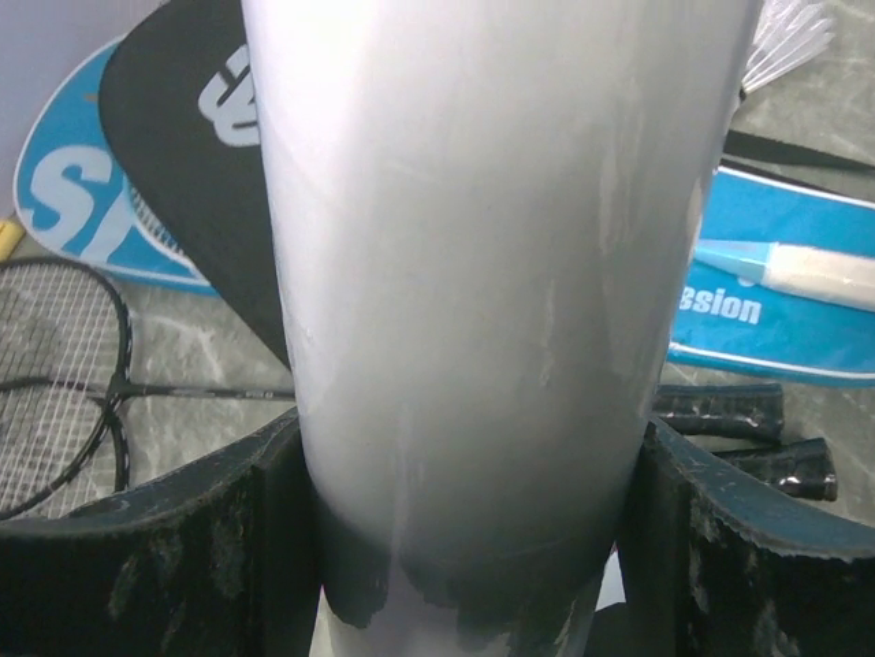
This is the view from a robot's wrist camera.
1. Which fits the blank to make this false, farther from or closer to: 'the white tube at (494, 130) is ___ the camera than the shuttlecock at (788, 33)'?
farther from
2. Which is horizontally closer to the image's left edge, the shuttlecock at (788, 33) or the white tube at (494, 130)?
the white tube
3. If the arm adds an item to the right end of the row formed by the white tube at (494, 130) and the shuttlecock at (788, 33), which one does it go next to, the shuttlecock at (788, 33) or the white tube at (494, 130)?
the shuttlecock
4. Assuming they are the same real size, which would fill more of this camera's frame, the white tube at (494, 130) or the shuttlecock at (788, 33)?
the white tube
